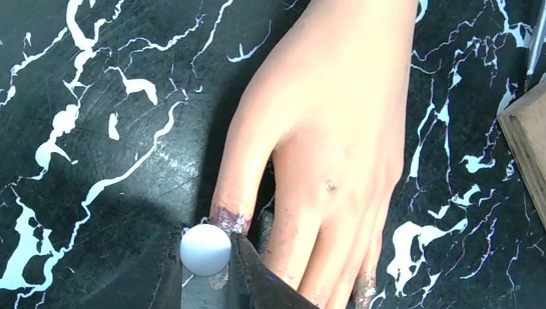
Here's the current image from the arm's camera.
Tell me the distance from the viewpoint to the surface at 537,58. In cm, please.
approx. 26.1 centimeters
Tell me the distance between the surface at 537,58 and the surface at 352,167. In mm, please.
approx. 151 millimeters
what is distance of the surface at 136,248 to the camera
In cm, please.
approx. 18.0 centimeters
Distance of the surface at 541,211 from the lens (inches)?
approx. 10.6 inches
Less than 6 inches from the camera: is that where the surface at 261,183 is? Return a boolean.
false
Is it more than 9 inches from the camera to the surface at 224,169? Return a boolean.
false
